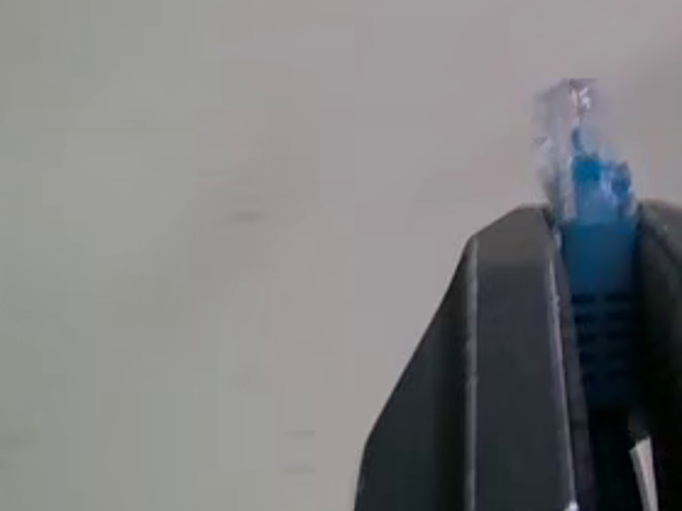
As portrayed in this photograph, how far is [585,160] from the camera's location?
92 millimetres

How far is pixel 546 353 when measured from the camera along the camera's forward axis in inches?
2.71

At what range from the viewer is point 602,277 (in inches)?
3.36

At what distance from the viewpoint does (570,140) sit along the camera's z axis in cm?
9.6

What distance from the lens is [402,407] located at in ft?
0.232

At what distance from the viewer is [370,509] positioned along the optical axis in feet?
0.213

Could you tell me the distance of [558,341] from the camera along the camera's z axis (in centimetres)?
7.0

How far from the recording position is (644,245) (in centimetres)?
8.4

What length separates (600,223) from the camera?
0.086m
